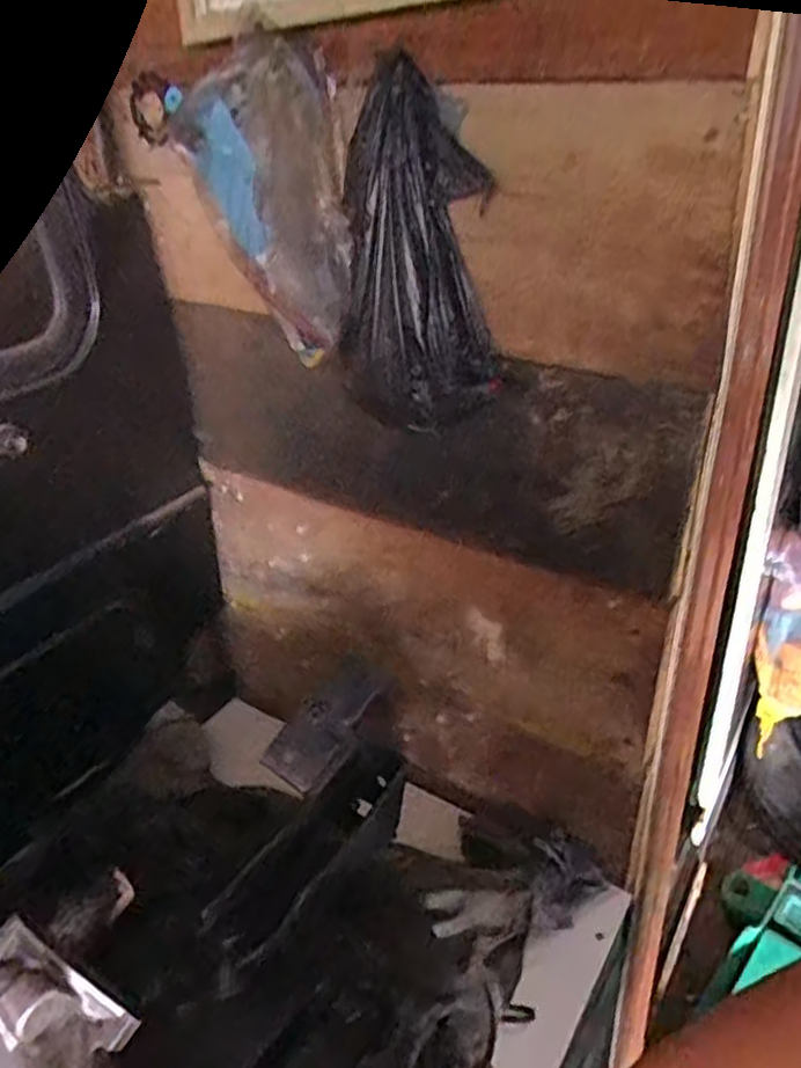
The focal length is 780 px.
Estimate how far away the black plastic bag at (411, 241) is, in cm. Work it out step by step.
Edge pixels: (401, 47), (401, 428)
Actual span ≈ 29.3 cm
Span in the image = 428 - 47 = 381 px
Distance from the camera = focal length × actual span / span in the image = 780 × 29.3 / 381 = 60.0 cm
